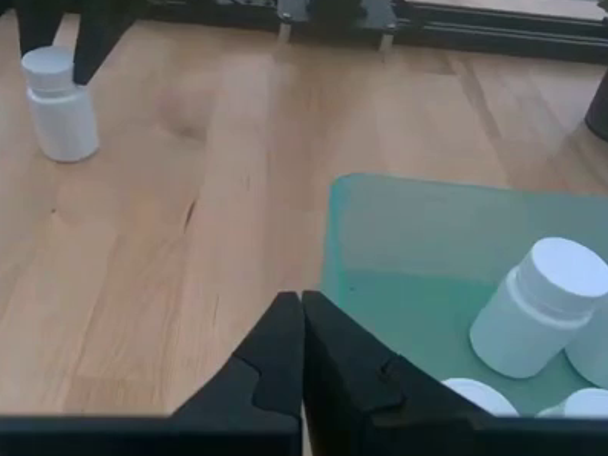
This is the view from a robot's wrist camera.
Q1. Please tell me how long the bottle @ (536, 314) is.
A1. I make the bottle @ (536, 314) about 7.6 centimeters.

